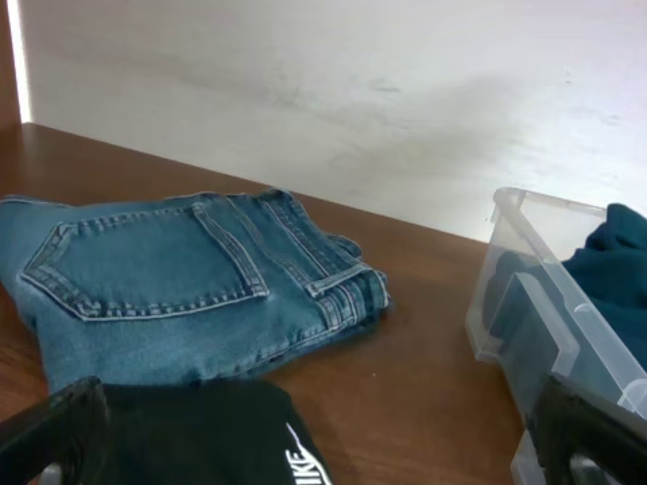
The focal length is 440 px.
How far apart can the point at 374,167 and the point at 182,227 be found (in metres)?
0.31

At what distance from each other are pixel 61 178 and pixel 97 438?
21.29 inches

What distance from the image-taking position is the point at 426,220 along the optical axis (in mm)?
629

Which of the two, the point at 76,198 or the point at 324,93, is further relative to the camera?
the point at 324,93

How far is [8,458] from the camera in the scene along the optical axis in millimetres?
66

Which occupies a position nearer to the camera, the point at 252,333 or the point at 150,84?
the point at 252,333

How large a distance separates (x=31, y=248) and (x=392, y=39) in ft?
1.47

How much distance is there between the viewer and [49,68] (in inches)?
25.11

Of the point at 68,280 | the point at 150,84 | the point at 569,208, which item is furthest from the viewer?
the point at 150,84

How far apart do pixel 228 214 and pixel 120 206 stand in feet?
0.31

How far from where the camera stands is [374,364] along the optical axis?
0.36m

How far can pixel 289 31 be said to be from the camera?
0.55m

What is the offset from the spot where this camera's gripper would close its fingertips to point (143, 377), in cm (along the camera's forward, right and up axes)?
(16.2, -10.6, -4.6)

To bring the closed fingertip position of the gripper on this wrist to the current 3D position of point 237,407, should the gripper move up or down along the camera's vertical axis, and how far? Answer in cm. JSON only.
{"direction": "down", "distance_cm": 5.9}

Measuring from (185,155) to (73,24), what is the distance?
0.747ft

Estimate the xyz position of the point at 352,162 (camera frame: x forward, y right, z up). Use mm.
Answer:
(613, 41, 112)

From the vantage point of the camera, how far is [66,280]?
0.916ft

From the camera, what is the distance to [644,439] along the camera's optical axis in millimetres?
64

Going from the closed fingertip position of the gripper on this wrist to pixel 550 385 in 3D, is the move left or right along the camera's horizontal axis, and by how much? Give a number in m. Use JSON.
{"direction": "right", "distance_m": 0.047}

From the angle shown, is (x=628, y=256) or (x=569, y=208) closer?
(x=628, y=256)

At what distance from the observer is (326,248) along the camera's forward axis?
412 millimetres

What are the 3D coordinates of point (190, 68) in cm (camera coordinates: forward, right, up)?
(59.9, -18.2, 23.9)

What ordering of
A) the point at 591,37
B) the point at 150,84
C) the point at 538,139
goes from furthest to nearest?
the point at 150,84 → the point at 538,139 → the point at 591,37

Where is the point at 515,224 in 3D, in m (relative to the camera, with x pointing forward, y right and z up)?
(0.336, 0.148, 0.014)

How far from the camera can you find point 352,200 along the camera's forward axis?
638 millimetres

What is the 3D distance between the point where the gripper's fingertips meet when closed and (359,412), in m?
0.24

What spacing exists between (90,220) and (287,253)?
163mm
